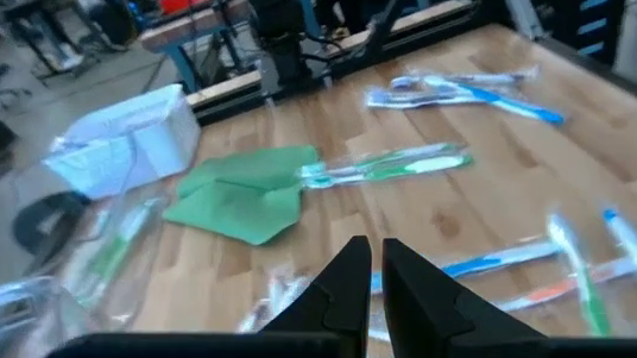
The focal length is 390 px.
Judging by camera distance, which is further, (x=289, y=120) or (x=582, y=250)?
(x=289, y=120)

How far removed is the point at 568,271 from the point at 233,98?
2.021 ft

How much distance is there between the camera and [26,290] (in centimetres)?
31.3

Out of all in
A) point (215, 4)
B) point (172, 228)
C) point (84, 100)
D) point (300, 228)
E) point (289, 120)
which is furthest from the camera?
point (84, 100)

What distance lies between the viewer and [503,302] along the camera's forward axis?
271 mm

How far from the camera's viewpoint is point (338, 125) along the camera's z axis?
55.7cm

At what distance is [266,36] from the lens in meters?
0.62

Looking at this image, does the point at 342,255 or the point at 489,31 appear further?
the point at 489,31

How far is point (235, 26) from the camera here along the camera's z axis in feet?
5.20

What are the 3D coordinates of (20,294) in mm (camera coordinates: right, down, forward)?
(-236, 92, 315)

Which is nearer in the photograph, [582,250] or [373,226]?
[582,250]

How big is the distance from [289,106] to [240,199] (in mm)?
250

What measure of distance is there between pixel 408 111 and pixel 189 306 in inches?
14.18

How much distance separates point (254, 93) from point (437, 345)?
2.269 ft

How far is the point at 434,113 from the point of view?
49.7 centimetres

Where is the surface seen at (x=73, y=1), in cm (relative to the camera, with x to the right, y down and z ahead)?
(-304.6, -220.0, 503.8)

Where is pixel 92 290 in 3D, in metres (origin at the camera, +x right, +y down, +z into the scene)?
(-0.252, 0.125, 0.437)

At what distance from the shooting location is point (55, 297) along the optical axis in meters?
0.32

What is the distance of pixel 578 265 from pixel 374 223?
178 mm

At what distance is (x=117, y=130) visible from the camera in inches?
26.61

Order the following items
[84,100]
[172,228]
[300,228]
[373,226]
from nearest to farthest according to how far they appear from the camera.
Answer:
[373,226] < [300,228] < [172,228] < [84,100]

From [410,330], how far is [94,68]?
236.38 inches

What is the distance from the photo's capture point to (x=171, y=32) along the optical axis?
158.7cm
